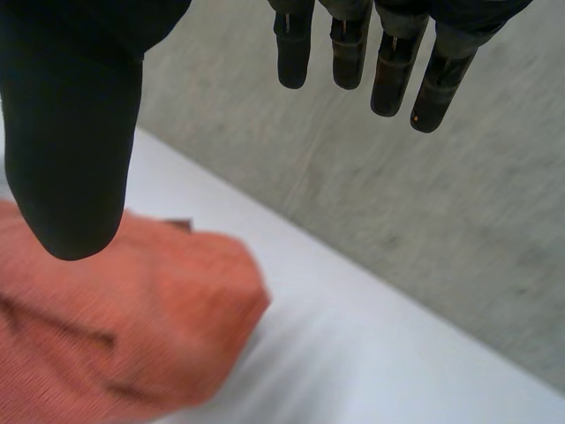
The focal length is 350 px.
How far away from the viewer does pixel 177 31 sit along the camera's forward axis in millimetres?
772

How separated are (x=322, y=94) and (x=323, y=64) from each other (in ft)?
0.168

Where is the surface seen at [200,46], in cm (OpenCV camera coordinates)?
(-16.9, -35.1, 74.6)

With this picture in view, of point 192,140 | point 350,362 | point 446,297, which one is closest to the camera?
point 350,362

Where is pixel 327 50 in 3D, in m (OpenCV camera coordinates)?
(0.085, -0.283, 0.620)

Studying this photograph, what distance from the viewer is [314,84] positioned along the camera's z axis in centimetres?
63.9

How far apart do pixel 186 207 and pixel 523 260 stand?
0.524 m

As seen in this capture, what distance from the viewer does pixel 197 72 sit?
760mm

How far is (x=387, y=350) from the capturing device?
1.443 feet

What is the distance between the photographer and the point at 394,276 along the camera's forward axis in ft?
2.008

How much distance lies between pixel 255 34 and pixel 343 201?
1.218ft

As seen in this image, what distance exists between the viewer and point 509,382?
0.491m

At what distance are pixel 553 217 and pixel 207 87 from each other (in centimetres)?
66.8

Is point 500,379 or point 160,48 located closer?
point 500,379

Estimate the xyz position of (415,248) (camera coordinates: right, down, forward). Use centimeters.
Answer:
(23.1, 6.7, 59.0)

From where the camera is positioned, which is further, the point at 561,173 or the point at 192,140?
the point at 192,140

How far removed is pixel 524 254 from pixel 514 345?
146 mm

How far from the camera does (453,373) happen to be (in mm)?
454

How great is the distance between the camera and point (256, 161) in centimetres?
71.5

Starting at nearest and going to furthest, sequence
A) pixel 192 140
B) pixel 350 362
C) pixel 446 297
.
pixel 350 362 < pixel 446 297 < pixel 192 140

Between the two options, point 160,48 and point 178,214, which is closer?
point 178,214

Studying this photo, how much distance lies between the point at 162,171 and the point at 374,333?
1.516 feet

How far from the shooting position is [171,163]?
713 mm
